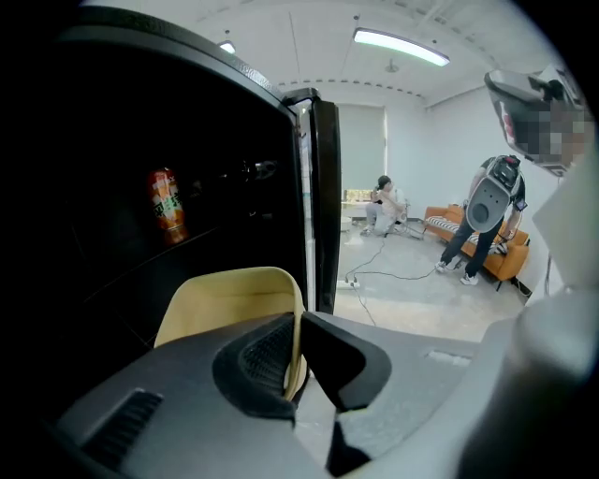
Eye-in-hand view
what is distance of point x=402, y=271 to the camera
Around 4.3 feet.
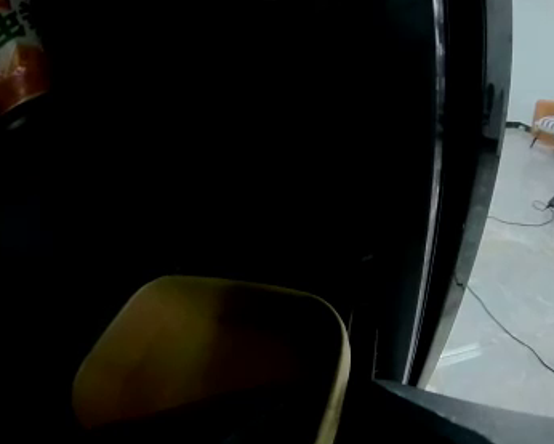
what is distance of point x=519, y=77 to the camera
Around 6.5 feet.
